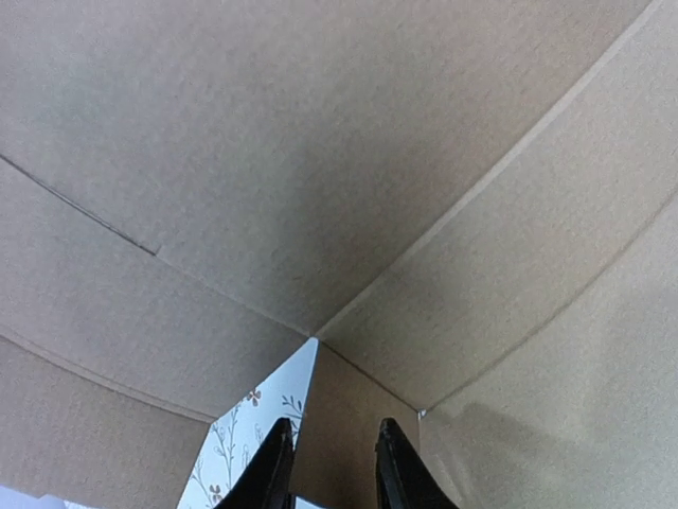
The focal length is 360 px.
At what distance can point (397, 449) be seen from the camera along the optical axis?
7.5 cm

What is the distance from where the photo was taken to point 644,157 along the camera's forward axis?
103 mm

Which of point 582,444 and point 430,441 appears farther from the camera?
point 430,441

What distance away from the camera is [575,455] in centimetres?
9.8

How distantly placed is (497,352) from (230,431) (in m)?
0.16

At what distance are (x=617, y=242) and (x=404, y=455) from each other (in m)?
0.11

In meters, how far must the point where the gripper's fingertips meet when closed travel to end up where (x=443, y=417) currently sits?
0.06

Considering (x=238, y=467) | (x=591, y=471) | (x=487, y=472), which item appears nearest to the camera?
(x=591, y=471)

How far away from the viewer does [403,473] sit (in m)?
0.07

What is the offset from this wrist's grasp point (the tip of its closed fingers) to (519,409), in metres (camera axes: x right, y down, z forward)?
(0.069, 0.009, 0.023)

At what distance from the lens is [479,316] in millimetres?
131

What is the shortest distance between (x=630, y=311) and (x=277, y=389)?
172 mm

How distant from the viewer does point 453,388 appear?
133 millimetres

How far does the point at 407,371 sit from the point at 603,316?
0.08 m

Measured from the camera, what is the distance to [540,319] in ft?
0.40

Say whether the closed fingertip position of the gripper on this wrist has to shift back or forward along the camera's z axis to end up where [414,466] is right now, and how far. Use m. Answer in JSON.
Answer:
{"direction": "back", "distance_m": 0.025}

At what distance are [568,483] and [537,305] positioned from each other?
0.233 feet

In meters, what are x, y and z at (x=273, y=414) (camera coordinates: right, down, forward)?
(-0.034, 0.091, 0.183)

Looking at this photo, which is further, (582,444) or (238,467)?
(238,467)

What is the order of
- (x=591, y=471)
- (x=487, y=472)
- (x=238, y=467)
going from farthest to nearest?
(x=238, y=467)
(x=487, y=472)
(x=591, y=471)

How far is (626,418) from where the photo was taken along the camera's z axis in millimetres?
91

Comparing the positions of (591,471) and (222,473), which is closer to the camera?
(591,471)

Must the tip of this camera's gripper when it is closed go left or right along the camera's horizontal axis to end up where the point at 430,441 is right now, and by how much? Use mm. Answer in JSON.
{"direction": "right", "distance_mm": 39}

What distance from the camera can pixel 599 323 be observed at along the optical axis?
107mm

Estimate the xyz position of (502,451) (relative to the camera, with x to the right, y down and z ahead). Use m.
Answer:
(0.064, 0.078, 0.114)

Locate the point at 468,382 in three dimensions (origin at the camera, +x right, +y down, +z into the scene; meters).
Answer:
(0.053, 0.053, 0.130)

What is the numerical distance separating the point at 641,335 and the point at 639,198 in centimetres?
5.1
